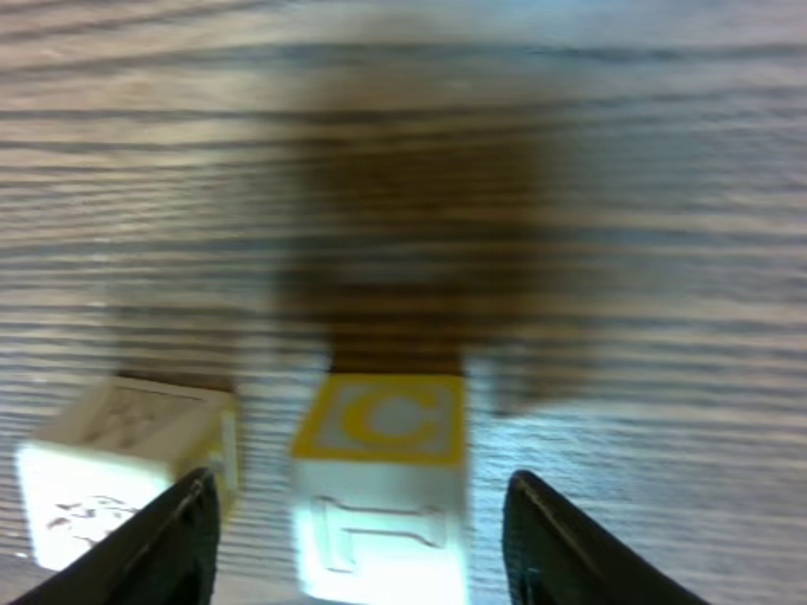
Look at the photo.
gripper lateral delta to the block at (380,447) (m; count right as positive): 0.004
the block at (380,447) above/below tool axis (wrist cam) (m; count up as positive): 0.011
